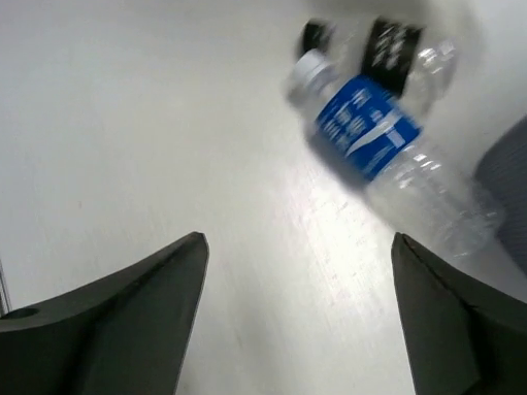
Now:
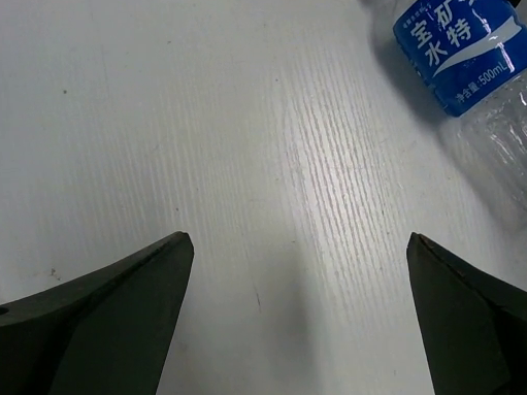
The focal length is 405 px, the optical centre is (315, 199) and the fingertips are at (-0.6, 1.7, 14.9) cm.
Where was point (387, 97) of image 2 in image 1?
[321, 172]
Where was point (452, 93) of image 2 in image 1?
[362, 166]
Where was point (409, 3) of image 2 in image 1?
[322, 107]
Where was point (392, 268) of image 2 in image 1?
[340, 302]
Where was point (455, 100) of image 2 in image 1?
[365, 171]
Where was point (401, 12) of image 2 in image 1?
[317, 114]
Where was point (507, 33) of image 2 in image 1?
[391, 122]
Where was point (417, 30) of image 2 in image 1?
[330, 125]
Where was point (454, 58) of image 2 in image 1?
[358, 142]
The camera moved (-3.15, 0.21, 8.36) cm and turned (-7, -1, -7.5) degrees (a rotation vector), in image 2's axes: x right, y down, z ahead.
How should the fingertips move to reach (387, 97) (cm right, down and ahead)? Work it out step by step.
In image 1: (321, 172)
Lens distortion: small
With the camera's turn undone = (321, 172) rotated by (7, 1, 7.5) degrees = (335, 123)
Disparity in x = 335 - 387 = -52 px
Pixels from centre = 335 - 315 = 20 px
Depth = (focal length * move right - pixels from centre * move ahead) / disparity = (405 * (-3.15) - 20 * 8.36) / (-52) = (-1275.75 - 167.2) / (-52) = -1442.95 / (-52) = 27.7 cm
Right of the camera = (x - centre x) * depth / focal length = (387 - 315) * 27.7 / 405 = 4.9 cm
Down from the camera = (y - centre y) * depth / focal length = (97 - 199) * 27.7 / 405 = -7.0 cm
From the fingertips = (right, down, depth) - fingertips = (4.9, -7.0, 27.7) - (-0.6, 1.7, 14.9) = (5.5, -8.7, 12.8) cm
If I closed now, would that point be between the fingertips? no
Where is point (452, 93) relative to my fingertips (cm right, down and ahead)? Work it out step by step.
In image 1: (362, 166)
Lens distortion: small
With the camera's turn undone = (362, 166) rotated by (7, 1, 7.5) degrees = (377, 123)
Disparity in x = 377 - 452 = -75 px
Pixels from centre = 377 - 315 = 62 px
Depth = (focal length * move right - pixels from centre * move ahead) / disparity = (405 * (-3.15) - 62 * 8.36) / (-75) = (-1275.75 - 518.32) / (-75) = -1794.07 / (-75) = 23.9 cm
Right of the camera = (x - centre x) * depth / focal length = (452 - 315) * 23.9 / 405 = 8.1 cm
Down from the camera = (y - centre y) * depth / focal length = (93 - 199) * 23.9 / 405 = -6.3 cm
From the fingertips = (right, down, depth) - fingertips = (8.1, -6.3, 23.9) - (-0.6, 1.7, 14.9) = (8.7, -8.0, 9.0) cm
If I closed now, would that point be between the fingertips? no
